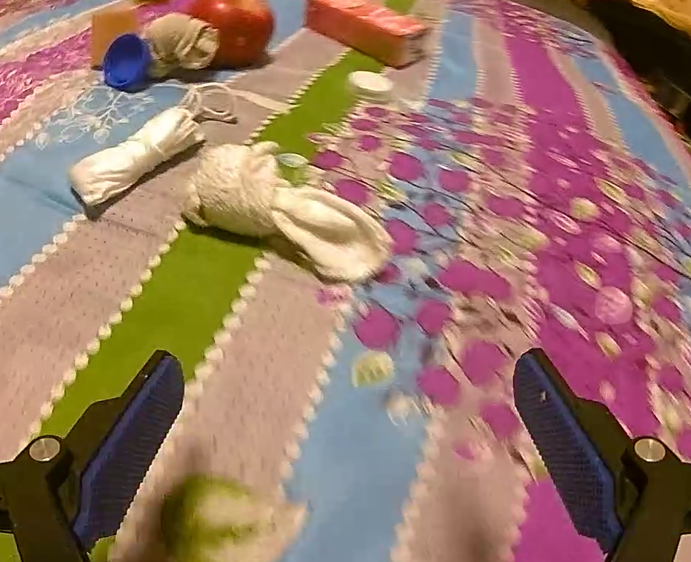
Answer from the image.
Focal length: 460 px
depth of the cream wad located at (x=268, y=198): 21 cm.
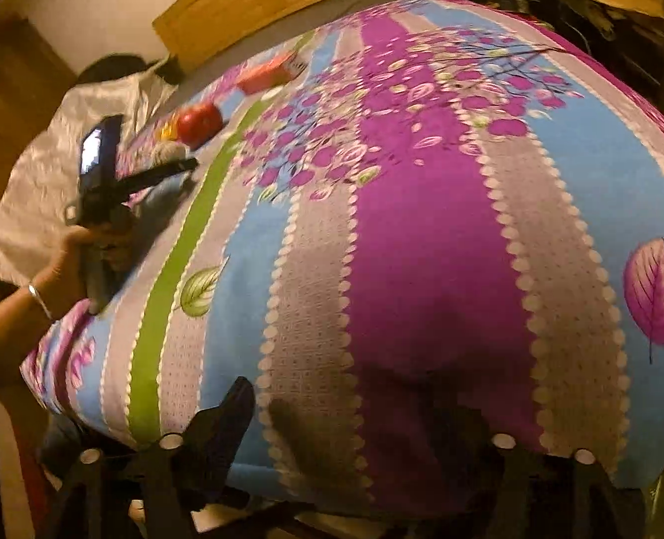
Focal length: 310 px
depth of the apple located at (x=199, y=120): 41 cm.
